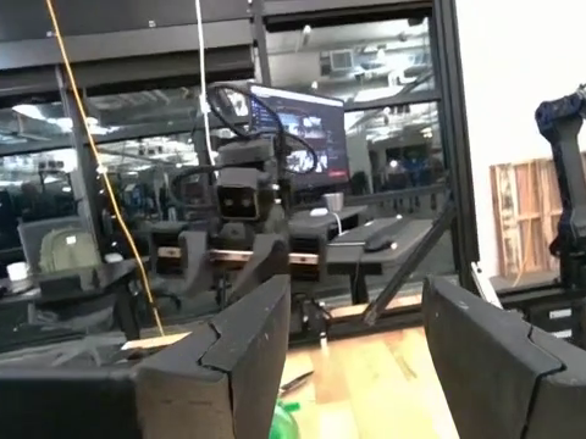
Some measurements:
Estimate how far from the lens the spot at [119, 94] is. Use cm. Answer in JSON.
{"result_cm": 342}
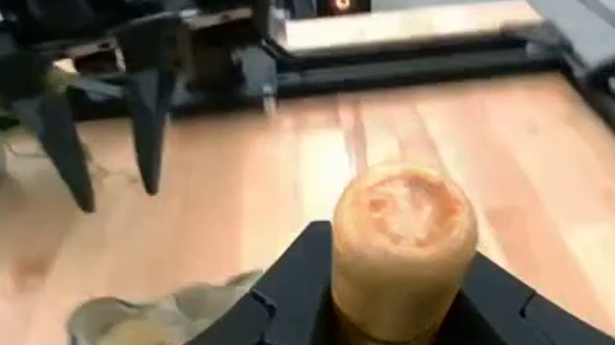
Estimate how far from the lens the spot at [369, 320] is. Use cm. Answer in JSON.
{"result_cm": 7}
